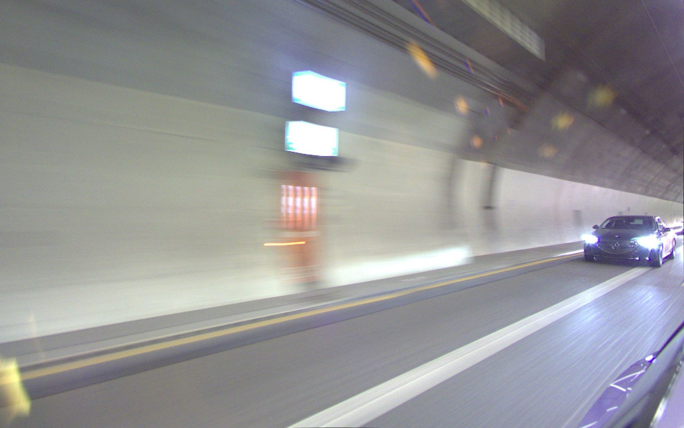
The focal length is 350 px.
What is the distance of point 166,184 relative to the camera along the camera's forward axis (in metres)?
5.13

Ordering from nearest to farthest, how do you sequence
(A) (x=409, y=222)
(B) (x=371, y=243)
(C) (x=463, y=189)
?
(B) (x=371, y=243), (A) (x=409, y=222), (C) (x=463, y=189)

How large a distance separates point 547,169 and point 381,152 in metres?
10.9

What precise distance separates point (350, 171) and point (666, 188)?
4177 centimetres

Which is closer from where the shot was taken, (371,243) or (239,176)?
(239,176)

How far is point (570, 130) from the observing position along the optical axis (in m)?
14.5

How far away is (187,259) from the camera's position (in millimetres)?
5186

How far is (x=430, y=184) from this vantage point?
30.3 ft

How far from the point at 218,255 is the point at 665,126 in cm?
2587

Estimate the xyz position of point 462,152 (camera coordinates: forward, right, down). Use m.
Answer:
(9.91, 3.52, -1.54)

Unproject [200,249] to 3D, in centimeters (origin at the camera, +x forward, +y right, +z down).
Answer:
(536, -208, 57)

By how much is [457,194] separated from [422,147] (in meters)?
3.04

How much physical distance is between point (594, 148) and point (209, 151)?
61.7ft

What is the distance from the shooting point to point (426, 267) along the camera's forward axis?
28.1 ft

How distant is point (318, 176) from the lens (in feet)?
22.6

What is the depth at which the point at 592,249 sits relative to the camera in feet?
36.8

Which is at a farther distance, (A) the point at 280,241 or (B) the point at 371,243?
(B) the point at 371,243

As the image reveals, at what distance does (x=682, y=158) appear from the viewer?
2865 centimetres

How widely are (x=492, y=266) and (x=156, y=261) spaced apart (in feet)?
26.1

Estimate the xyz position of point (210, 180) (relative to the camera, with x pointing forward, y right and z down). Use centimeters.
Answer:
(555, -199, -44)

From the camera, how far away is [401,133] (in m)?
8.11

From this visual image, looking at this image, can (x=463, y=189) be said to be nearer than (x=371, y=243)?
No

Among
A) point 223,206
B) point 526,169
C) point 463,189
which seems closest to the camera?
point 223,206
